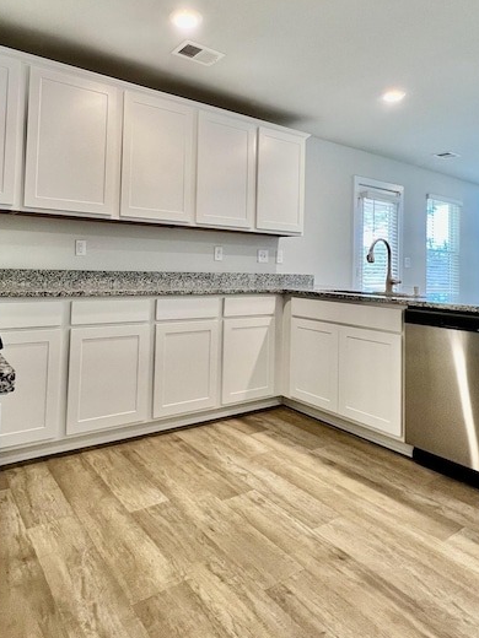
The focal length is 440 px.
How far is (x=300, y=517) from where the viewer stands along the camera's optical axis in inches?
85.8

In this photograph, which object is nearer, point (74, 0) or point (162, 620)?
point (162, 620)

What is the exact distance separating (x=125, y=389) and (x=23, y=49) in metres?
2.23

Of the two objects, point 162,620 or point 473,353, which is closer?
point 162,620

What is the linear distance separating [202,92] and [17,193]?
5.50ft

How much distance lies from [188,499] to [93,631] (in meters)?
0.79

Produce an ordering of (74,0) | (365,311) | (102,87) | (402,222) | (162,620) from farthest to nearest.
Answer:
(402,222), (365,311), (102,87), (74,0), (162,620)

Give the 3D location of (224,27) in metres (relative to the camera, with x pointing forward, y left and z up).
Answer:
(2.24, 0.08, 1.64)

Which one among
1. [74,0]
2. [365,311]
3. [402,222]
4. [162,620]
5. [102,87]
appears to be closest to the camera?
[162,620]

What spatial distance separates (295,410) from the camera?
3.68 meters

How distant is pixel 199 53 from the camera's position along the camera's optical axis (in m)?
2.52

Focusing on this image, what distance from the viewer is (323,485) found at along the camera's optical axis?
2484 mm

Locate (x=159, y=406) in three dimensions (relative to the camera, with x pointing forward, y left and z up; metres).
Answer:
(2.91, 0.53, -0.53)

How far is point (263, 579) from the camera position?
1.77 metres

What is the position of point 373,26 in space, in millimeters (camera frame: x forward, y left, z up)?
(2261, -739, 1613)

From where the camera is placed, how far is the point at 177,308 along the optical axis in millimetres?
2894

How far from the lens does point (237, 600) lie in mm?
1658

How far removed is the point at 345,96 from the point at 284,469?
2.64 metres

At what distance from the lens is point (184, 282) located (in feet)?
11.3

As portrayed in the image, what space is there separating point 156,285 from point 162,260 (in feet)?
0.69

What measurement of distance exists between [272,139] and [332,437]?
2.27 m

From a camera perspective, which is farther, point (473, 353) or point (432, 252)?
point (432, 252)

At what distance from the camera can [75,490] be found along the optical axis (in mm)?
2247
